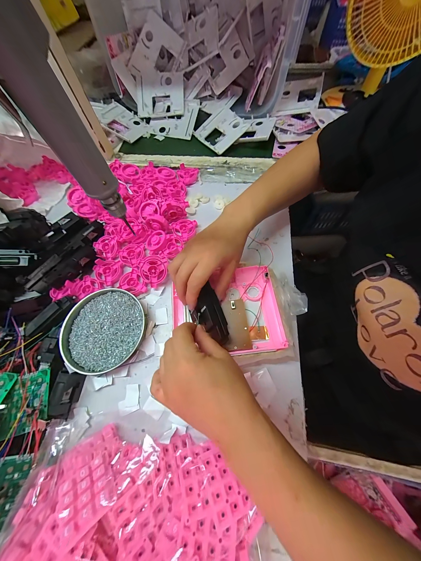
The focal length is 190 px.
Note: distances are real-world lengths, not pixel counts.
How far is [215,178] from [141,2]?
516 millimetres

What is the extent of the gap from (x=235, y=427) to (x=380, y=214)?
0.270 meters

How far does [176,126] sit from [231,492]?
0.788 meters

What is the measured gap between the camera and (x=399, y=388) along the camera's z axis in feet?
0.576

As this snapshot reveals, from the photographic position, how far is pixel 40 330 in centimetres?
30.3

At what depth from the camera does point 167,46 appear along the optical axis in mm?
543

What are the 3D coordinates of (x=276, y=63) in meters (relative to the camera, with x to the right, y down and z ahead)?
(0.166, -0.547, 0.474)

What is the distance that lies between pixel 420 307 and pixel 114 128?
772mm

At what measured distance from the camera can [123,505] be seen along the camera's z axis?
19.1 cm

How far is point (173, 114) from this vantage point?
0.556m

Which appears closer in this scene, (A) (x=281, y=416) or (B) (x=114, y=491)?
(B) (x=114, y=491)

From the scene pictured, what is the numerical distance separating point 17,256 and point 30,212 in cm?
15.8

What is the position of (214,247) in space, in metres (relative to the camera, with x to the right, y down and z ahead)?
(0.005, -0.042, 0.240)

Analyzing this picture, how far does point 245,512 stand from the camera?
0.634ft

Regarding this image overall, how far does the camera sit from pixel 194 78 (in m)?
0.548

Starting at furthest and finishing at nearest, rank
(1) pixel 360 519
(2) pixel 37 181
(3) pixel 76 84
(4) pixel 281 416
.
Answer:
1. (2) pixel 37 181
2. (3) pixel 76 84
3. (4) pixel 281 416
4. (1) pixel 360 519

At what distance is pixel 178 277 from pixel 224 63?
0.666 meters

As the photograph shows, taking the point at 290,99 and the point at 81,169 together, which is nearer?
the point at 81,169

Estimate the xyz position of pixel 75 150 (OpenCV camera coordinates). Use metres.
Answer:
(-0.115, -0.111, 0.160)

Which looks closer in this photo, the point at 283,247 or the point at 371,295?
the point at 371,295

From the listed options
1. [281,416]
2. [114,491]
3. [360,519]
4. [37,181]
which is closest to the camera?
[360,519]

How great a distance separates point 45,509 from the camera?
198mm

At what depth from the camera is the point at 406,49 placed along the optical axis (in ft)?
1.338
